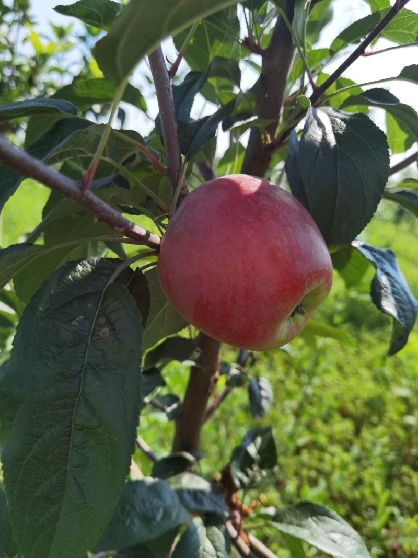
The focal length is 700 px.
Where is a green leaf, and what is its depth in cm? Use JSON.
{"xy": [338, 172], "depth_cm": 33.5}
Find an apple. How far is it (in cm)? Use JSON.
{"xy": [244, 263], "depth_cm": 31.0}
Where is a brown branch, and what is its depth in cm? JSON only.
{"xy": [167, 114], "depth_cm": 35.4}
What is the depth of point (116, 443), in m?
0.316
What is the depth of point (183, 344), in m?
0.478
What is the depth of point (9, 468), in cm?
31.5
